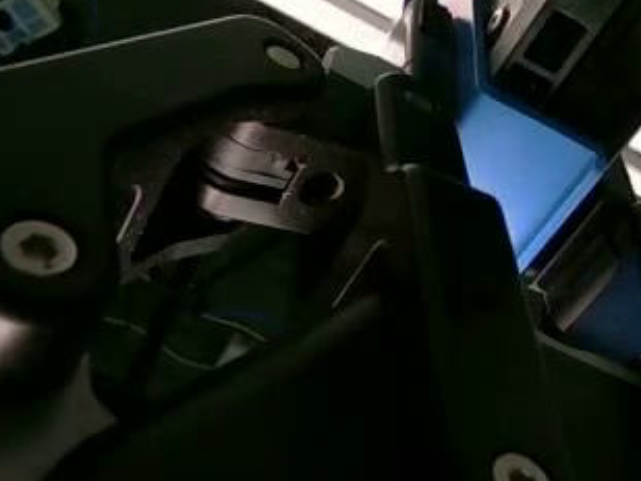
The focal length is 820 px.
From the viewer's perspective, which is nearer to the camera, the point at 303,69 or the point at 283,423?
the point at 283,423

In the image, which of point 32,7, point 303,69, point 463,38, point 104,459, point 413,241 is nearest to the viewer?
point 104,459

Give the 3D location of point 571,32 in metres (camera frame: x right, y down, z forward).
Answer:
(0.038, -0.031, 0.117)

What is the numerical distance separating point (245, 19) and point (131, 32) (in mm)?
1249

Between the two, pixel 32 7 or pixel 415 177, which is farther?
pixel 32 7

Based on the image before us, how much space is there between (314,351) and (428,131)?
0.042 metres

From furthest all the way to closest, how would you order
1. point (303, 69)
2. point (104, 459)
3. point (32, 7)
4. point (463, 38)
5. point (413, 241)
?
point (32, 7)
point (463, 38)
point (303, 69)
point (413, 241)
point (104, 459)

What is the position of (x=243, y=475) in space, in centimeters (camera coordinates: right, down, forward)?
(-0.6, 1.8, 6.7)

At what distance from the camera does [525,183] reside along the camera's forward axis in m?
0.128

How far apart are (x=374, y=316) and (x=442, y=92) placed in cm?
5.7

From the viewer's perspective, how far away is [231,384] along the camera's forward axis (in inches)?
2.90

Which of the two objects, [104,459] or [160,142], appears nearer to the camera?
[104,459]

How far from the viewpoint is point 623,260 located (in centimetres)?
11.8

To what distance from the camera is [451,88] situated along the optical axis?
13.4 centimetres

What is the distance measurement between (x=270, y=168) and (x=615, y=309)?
52 mm

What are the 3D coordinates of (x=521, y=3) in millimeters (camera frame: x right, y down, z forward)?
(33, -39, 129)

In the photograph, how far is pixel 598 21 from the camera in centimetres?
11.4

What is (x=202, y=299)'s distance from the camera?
1.589m

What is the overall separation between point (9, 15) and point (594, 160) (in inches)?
52.08

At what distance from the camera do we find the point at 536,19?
119mm

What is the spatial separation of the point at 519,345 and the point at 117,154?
45mm

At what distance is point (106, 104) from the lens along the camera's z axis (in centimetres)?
8.9

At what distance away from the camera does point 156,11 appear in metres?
1.267
